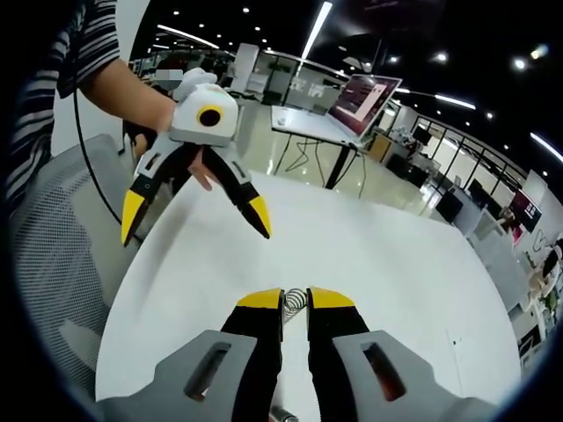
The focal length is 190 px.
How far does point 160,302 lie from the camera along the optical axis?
0.555ft

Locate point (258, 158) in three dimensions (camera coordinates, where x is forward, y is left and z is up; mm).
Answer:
(2452, 424, 681)

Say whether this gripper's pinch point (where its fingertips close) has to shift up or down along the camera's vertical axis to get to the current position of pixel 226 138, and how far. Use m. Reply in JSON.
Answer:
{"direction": "up", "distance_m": 0.145}

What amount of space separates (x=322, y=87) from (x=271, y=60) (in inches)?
69.07

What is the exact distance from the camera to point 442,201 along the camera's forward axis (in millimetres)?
3374

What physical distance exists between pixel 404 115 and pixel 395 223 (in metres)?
6.12

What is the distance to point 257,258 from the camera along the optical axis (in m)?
0.28

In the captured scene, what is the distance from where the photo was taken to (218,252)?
265mm

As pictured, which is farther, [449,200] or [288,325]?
[449,200]

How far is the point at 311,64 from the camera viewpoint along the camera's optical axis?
425.8 centimetres

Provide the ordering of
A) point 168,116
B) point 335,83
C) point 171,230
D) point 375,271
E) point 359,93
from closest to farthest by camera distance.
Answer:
point 168,116 < point 171,230 < point 375,271 < point 359,93 < point 335,83

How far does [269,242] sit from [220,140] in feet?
0.61

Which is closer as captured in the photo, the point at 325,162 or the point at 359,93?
the point at 359,93

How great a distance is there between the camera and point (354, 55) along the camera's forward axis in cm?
366.1

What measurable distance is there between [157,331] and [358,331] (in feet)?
0.71

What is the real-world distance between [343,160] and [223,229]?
0.60 meters

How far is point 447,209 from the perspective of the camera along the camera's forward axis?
10.457 feet

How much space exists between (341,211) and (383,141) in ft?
16.04

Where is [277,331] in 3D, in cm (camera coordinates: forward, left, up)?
(6.5, 0.5, -5.1)

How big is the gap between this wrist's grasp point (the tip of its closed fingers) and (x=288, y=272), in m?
0.15

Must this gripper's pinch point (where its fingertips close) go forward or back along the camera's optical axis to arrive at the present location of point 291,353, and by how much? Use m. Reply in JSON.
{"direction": "forward", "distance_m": 0.047}

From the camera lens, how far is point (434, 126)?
4.14 metres

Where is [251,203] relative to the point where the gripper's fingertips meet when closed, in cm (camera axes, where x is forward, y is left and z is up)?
(8.4, 4.7, 6.8)

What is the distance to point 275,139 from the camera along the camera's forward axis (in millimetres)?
3255

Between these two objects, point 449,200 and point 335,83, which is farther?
point 335,83

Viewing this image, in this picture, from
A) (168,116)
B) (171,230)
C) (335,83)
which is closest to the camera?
(168,116)

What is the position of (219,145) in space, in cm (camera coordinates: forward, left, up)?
(20.8, 8.5, 7.7)
